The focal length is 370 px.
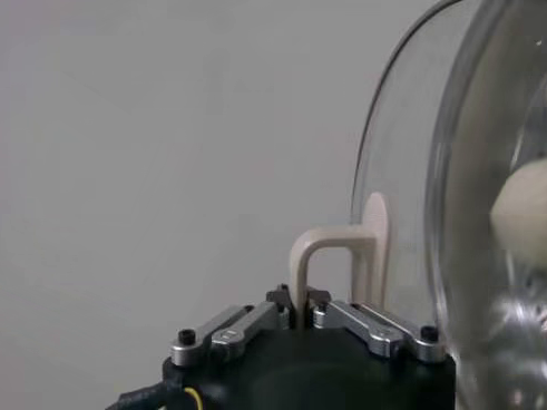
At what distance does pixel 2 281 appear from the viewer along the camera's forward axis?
561 millimetres

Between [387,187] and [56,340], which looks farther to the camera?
[56,340]

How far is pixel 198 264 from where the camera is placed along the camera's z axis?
0.53 m

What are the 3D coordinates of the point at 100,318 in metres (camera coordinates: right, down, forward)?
(-0.259, 0.169, 0.546)

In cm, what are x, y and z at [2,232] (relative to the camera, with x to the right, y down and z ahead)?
(-41.6, 4.2, 55.9)

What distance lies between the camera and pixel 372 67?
50.8 cm

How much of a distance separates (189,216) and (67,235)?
0.19m

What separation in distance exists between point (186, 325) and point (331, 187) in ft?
0.95

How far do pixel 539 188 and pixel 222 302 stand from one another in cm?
41.0

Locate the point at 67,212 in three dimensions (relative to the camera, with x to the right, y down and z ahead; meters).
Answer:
(-0.310, 0.011, 0.550)

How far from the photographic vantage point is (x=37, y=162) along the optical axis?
1.816 feet

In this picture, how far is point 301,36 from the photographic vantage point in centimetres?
51.1

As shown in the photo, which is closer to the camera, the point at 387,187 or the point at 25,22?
the point at 387,187

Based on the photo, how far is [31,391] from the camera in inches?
22.04

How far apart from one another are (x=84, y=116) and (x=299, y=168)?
32.8 centimetres

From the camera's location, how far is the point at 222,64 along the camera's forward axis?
0.52 metres

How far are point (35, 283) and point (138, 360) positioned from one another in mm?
199

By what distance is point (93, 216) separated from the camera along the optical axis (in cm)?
54.5

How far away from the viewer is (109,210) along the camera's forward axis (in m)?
0.54

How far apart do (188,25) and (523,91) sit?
430 mm
